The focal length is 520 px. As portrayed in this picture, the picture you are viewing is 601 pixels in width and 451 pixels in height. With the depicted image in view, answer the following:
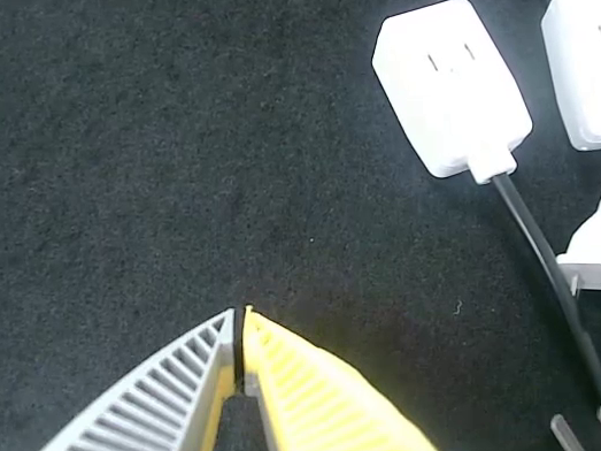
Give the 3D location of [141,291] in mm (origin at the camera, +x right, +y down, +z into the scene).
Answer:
(-48, 20, 154)

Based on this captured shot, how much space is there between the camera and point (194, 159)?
0.546ft

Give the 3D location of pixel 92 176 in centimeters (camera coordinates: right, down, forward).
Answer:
(-6.6, -1.6, 16.3)

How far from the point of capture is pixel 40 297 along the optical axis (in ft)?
0.498

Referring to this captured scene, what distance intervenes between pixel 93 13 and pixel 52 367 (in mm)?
119

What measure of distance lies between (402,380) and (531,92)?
10.3 centimetres

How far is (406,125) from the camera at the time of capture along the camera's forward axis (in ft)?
0.548

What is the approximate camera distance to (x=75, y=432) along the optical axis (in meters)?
0.085

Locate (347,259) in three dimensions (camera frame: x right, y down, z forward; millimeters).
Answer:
(14, 10, 160)

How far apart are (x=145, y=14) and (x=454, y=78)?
105mm

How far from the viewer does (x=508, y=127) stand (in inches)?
6.08

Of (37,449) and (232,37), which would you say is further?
(232,37)

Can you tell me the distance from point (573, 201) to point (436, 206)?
4.2 centimetres

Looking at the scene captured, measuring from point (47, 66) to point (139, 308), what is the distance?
0.089m

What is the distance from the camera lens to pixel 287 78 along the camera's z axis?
0.578 feet

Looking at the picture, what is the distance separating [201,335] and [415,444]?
5.3cm

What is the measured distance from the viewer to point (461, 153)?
154 mm

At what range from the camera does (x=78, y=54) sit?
175 mm

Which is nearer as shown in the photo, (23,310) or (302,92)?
(23,310)

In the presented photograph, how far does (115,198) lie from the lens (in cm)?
16.2

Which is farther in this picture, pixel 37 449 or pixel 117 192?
pixel 117 192
